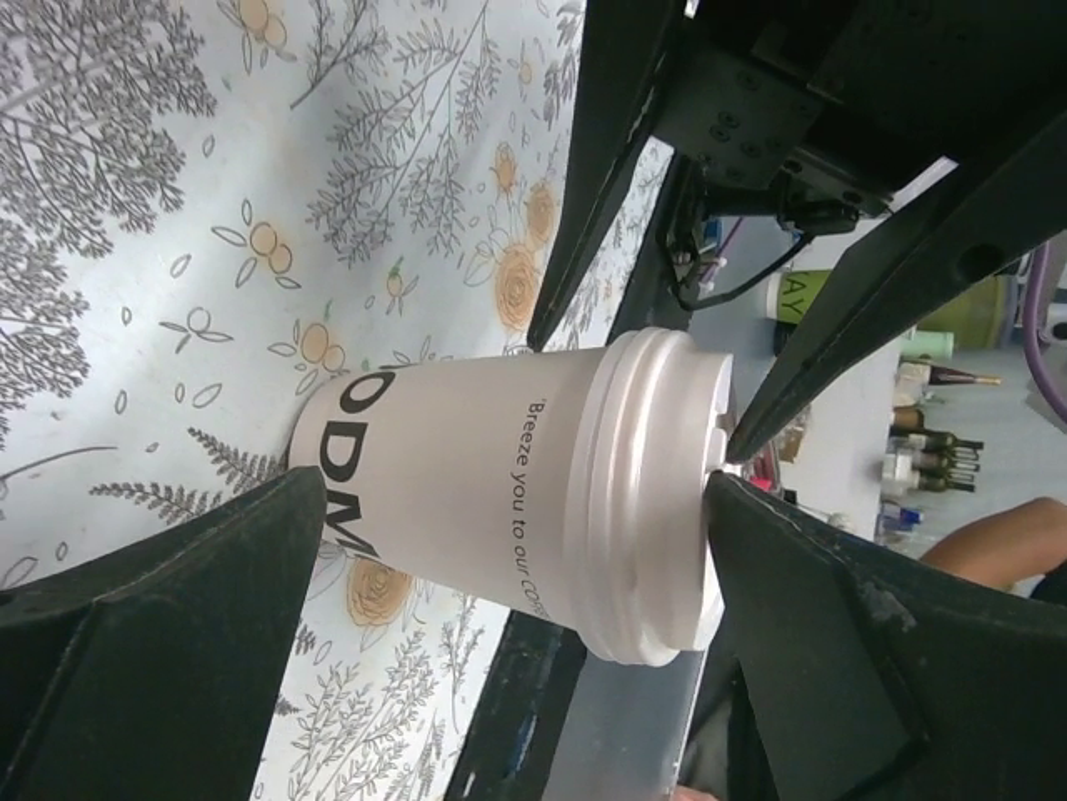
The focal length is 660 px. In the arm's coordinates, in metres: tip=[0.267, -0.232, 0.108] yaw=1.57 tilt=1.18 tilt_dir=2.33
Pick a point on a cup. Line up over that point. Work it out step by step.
Cup: pixel (530, 483)
Where the gripper would land: (514, 485)
Error right in the image ≈ 0.006 m
Error up in the image ≈ -0.001 m
Image right, in the arm's axes = (cos(yaw), sin(yaw)) = (cos(1.57), sin(1.57)) = (0.001, 1.000)
Image up, in the arm's axes = (-sin(yaw), cos(yaw)) = (-1.000, 0.001)
Move = error right · image right + error up · image up = 0.006 · (0.001, 1.000) + (-0.001) · (-1.000, 0.001) = (0.001, 0.006) m
Goal = tip + move = (0.267, -0.232) + (0.001, 0.006) = (0.268, -0.226) m
Distance to move = √(0.001² + 0.006²) = 0.006 m
Lined up before moving (within 0.02 m)? 0.006 < 0.02, so yes
